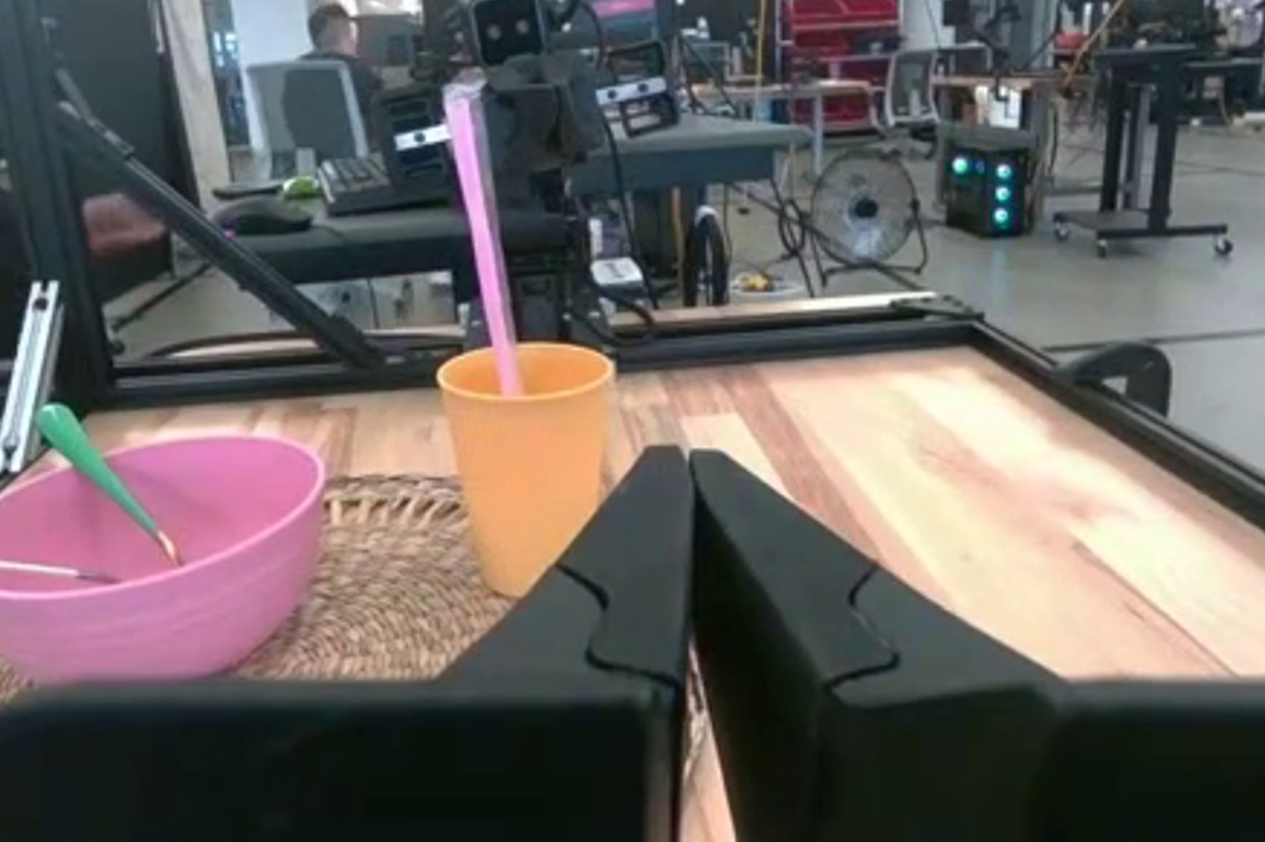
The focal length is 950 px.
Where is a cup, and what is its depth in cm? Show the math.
Pixel: (528, 438)
Endpoints: (461, 480), (603, 451)
Span in pixels = sqrt((603 - 461)**2 + (480 - 451)**2) = 145 px
True span ~ 6.6 cm
Distance from the camera = focal length * true span / span in pixels = 950 * 6.6 / 145 = 43.2 cm
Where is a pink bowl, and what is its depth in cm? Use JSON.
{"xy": [163, 626], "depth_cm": 33.8}
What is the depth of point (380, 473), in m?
0.600
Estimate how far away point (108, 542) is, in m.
0.431
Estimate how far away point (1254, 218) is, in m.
5.206
